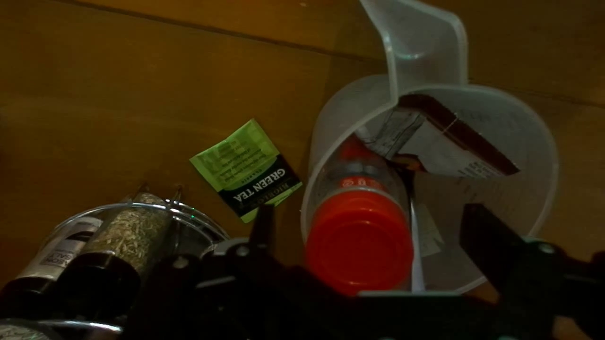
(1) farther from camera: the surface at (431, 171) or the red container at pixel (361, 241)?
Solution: the surface at (431, 171)
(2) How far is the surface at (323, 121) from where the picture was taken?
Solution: 25.2 cm
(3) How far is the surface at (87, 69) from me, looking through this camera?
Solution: 26.2 cm
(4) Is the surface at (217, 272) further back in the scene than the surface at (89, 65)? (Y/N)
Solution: N
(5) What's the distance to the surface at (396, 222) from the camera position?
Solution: 16.3 cm
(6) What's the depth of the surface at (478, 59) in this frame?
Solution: 27.1 cm
